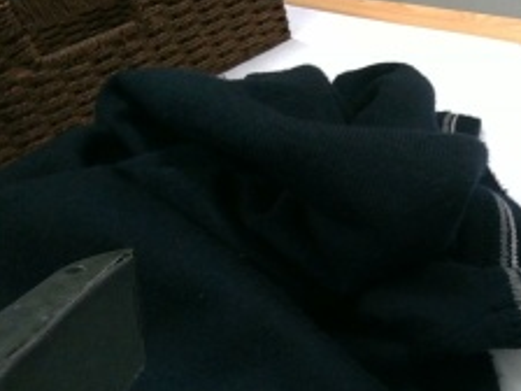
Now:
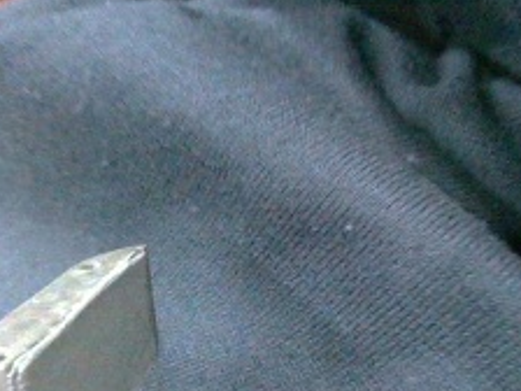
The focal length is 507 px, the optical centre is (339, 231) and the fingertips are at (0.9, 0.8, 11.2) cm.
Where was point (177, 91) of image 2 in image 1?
[106, 222]
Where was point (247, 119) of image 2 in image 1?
[145, 237]
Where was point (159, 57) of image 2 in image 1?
[97, 201]
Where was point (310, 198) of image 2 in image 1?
[180, 281]
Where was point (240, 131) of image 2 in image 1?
[141, 244]
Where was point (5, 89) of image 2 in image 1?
out of view
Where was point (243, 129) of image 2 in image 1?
[142, 242]
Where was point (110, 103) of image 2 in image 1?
[64, 231]
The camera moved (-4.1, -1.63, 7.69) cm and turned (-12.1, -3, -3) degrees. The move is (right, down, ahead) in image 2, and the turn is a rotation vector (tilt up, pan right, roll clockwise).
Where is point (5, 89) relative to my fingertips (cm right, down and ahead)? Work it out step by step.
In image 1: out of view, so can't triangulate
Depth ≈ 15.8 cm
Right of the camera = (x − centre x) × depth / focal length = (5 − 339) × 15.8 / 507 = -10.4 cm
Down from the camera = (y − centre y) × depth / focal length = (89 − 231) × 15.8 / 507 = -4.4 cm
Offset = (right, down, depth) − fingertips = (-10.4, -4.4, 15.8) − (0.9, 0.8, 11.2) = (-11.3, -5.2, 4.6) cm
Between the fingers? no
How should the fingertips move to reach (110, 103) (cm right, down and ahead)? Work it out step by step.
In image 1: (64, 231)
Lens distortion: small, but there's too little parallax to triangulate reliably
Depth ≈ 14.3 cm
Right of the camera = (x − centre x) × depth / focal length = (110 − 339) × 14.3 / 507 = -6.5 cm
Down from the camera = (y − centre y) × depth / focal length = (103 − 231) × 14.3 / 507 = -3.6 cm
Offset = (right, down, depth) − fingertips = (-6.5, -3.6, 14.3) − (0.9, 0.8, 11.2) = (-7.4, -4.4, 3.1) cm
Between the fingers? no
